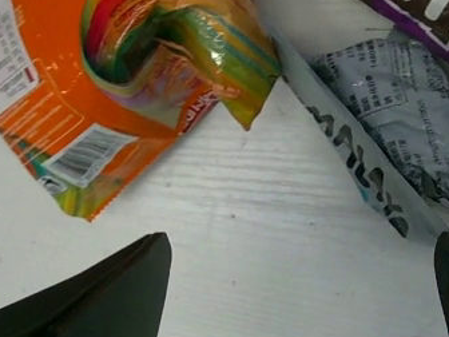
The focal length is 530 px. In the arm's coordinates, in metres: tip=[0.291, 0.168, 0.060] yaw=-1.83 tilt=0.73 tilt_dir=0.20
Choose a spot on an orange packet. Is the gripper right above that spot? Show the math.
Orange packet: pixel (103, 4)
Spot straight below the gripper: (349, 191)
Offset right in the image ≈ -0.058 m
Offset up in the image ≈ 0.064 m
Image right, in the arm's axes = (cos(yaw), sin(yaw)) = (cos(-1.83), sin(-1.83)) = (-0.256, -0.967)
Image up, in the arm's axes = (-sin(yaw), cos(yaw)) = (0.967, -0.256)
Move = offset right * image right + offset up * image up = -0.058 * (-0.256, -0.967) + 0.064 * (0.967, -0.256) = (0.077, 0.040) m
Target = tip + move = (0.291, 0.168) + (0.077, 0.040) = (0.368, 0.208) m
Distance to move = sqrt(0.077^2 + 0.040^2) = 0.087 m
Lined up (within 0.02 m)? 0.087 >= 0.02, so no
